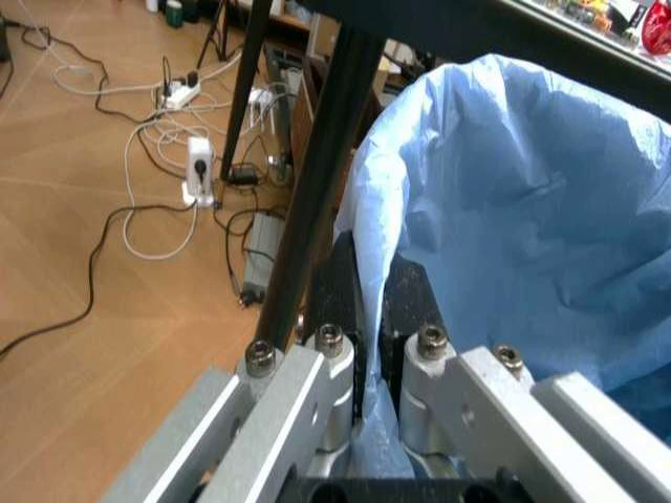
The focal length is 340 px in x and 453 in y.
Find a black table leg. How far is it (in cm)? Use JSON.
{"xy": [358, 52], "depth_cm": 29.8}
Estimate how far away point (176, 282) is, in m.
0.946
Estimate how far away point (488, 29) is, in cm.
25.6
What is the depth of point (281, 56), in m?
1.794
